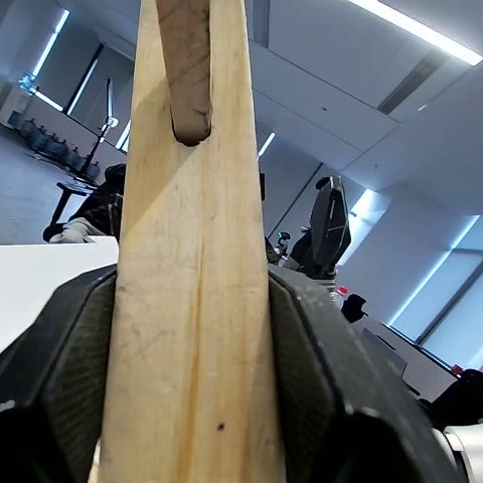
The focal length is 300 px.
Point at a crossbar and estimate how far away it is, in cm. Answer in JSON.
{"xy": [183, 71], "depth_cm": 8.0}
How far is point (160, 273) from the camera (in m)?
0.078
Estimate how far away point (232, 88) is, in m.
0.099
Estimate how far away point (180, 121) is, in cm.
8.8
